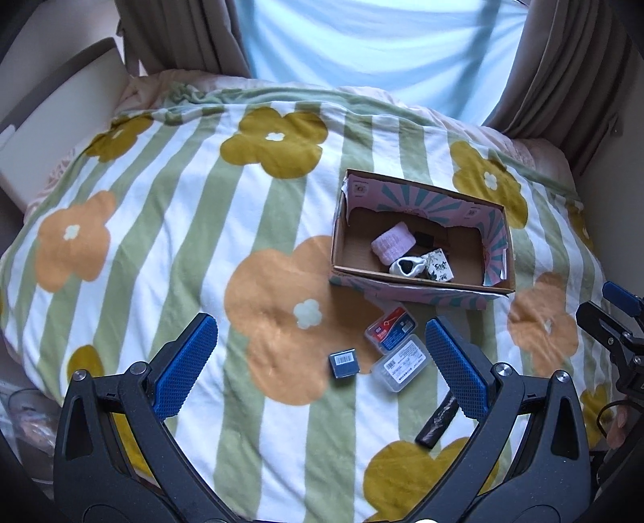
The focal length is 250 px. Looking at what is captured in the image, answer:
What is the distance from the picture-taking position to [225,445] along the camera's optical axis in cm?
26.5

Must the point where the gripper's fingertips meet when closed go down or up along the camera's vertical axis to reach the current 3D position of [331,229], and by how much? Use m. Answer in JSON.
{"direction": "up", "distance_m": 0.072}

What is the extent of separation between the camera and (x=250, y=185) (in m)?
0.48

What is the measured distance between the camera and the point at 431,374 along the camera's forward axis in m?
0.34

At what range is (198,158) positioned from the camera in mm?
507

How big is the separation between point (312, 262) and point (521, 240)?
0.48m

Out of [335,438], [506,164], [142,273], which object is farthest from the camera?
[506,164]

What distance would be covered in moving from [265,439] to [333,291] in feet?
0.87

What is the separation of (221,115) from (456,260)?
0.72 m

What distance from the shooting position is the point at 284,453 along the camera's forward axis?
0.27 metres

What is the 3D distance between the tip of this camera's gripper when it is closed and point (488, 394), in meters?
0.09

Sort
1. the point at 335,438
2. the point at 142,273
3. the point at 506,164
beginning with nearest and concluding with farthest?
1. the point at 335,438
2. the point at 142,273
3. the point at 506,164

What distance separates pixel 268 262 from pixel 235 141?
1.111 feet

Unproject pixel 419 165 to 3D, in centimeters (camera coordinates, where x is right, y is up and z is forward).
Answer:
(23.3, 20.2, 53.9)

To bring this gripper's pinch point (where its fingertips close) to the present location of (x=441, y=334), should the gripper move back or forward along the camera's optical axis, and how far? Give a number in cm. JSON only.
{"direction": "back", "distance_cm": 3.4}

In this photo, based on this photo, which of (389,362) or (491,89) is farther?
(491,89)

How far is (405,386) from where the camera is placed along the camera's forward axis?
0.33m

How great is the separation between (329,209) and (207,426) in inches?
17.25

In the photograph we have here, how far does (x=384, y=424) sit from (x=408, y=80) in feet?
3.62

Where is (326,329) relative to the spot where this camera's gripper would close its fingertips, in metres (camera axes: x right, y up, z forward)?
(0.008, -0.090, 0.243)

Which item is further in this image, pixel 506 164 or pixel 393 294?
pixel 506 164

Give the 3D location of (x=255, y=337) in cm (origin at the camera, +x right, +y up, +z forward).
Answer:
(-10.5, -13.9, 36.9)

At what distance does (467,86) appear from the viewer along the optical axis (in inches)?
27.32

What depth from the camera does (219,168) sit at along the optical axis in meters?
0.50

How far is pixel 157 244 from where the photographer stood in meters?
0.42

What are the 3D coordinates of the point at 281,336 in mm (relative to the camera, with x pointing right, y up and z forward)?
(-62, -136, 370)

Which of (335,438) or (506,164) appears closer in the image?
(335,438)
